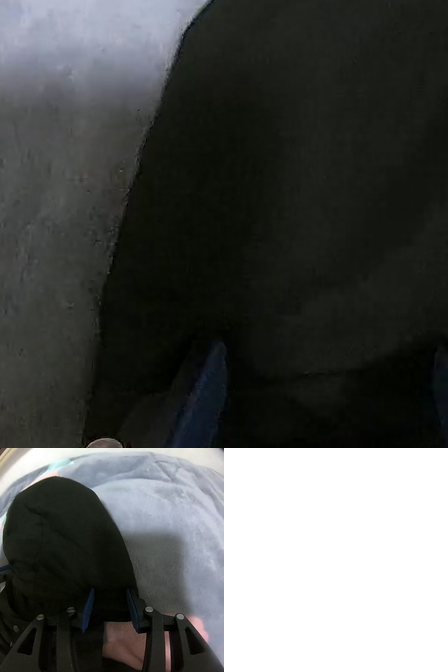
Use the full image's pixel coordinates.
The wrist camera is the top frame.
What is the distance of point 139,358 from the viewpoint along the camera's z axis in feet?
0.348

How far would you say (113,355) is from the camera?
4.15 inches

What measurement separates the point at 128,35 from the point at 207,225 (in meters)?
0.055

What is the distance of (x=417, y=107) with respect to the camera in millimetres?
114

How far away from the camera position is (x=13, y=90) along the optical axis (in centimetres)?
11.3

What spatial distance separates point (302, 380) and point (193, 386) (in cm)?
3.1

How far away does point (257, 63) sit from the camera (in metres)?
0.118

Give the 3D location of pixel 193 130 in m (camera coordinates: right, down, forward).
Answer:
(-0.007, -0.021, 0.118)

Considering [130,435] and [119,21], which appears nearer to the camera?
[130,435]

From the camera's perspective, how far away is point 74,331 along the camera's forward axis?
4.13 inches

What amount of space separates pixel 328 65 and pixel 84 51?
2.36 inches

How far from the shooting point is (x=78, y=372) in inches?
4.05

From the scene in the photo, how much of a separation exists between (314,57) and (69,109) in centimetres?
5.8

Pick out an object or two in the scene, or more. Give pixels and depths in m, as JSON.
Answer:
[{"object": "black garment", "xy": [429, 147], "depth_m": 0.113}]

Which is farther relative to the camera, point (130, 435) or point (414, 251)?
point (414, 251)

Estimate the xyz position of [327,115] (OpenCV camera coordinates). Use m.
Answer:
(0.023, -0.024, 0.114)

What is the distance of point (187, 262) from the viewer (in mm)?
113
